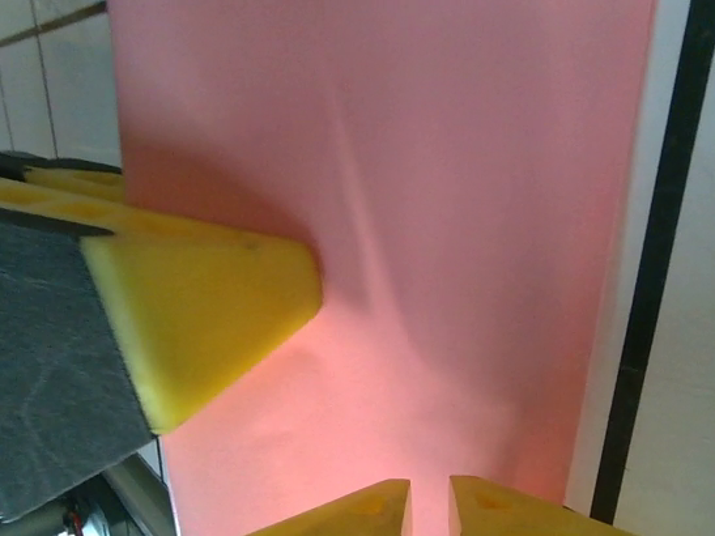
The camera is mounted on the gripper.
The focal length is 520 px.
How far should the end effector advance along its axis to be level with the pink paper at <439, 139>? Use meters.
0.026 metres
The pink paper at <439, 139> is the target. How far do I shift sideways and vertically to align? Use meters.
right: 0.002 metres, up: 0.059 metres
